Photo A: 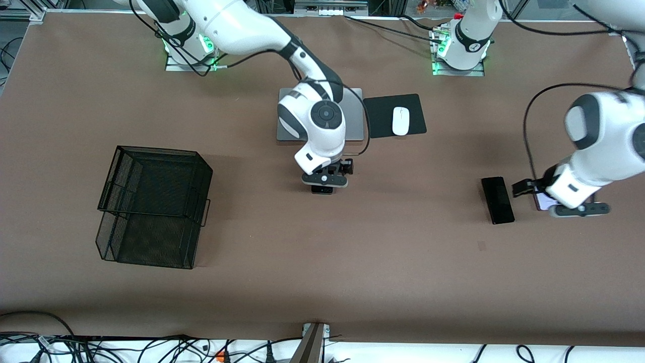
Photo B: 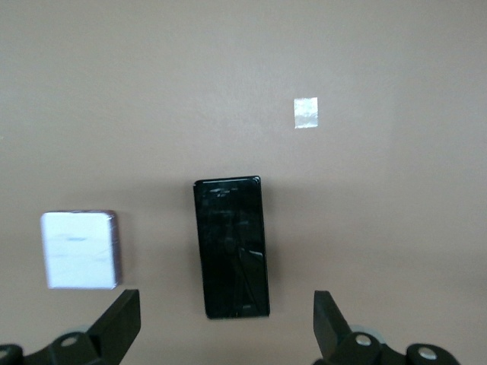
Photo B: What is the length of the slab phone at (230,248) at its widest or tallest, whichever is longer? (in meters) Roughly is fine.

approximately 0.16 m

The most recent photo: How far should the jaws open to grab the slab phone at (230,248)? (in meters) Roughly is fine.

approximately 0.07 m

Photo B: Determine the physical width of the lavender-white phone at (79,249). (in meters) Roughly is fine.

approximately 0.08 m

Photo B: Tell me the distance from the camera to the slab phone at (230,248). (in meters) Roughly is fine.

approximately 0.31 m

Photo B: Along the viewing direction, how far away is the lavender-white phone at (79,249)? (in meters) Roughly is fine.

approximately 0.32 m

